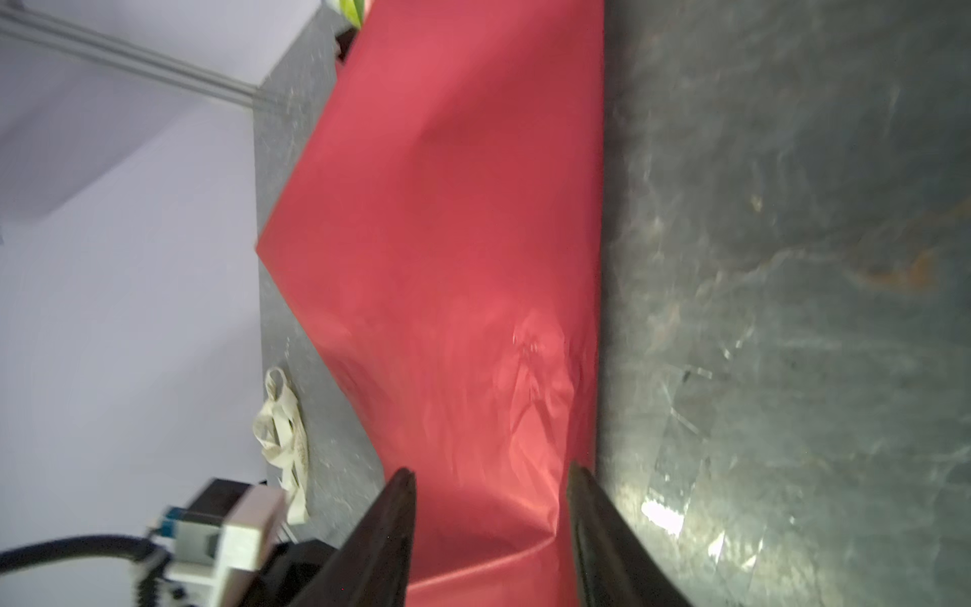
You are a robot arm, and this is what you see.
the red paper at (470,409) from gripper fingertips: 130 millimetres
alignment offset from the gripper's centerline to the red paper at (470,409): left by 11 millimetres / down by 77 millimetres
